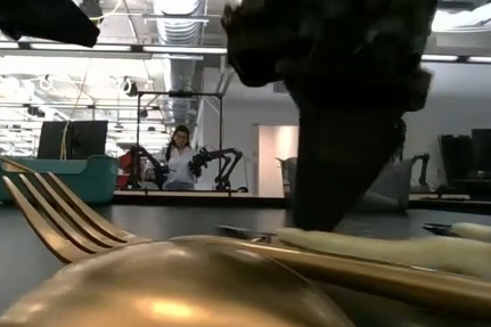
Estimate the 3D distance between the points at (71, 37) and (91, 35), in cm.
3.9
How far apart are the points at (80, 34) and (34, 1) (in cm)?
4.4
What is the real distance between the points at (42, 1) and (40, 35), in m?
0.052
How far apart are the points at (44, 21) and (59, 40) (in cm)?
5.1
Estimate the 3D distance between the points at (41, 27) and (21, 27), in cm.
1.9
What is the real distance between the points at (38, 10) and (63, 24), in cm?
2.2
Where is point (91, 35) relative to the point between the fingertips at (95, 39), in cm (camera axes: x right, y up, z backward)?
0.2, -0.3, 2.0
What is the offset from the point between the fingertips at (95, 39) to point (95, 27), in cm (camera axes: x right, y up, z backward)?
0.5, 0.5, 1.9
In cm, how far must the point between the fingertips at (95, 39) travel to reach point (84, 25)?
2.5
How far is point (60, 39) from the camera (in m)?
0.365
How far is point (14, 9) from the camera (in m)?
0.299
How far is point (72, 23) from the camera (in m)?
0.329
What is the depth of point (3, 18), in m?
0.369
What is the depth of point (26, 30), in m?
0.358
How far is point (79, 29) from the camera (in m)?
0.333
